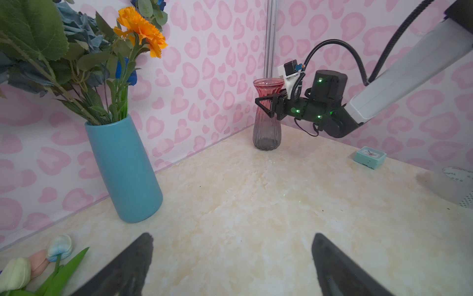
- the long green leaf at column 40, row 13 up/down from approach axis (gripper frame): Up by 129 millimeters.
- fingertip-to-blue tulip at column 132, row 80 displacement: Left by 177 millimeters; up by 54 millimeters; forward by 266 millimeters.
- gripper approach distance the long green leaf at column 40, row 13: 160 millimeters.
- L/R of the blue vase w.r.t. gripper: Left.
- lateral correction for the long green leaf at column 40, row 13: Left.
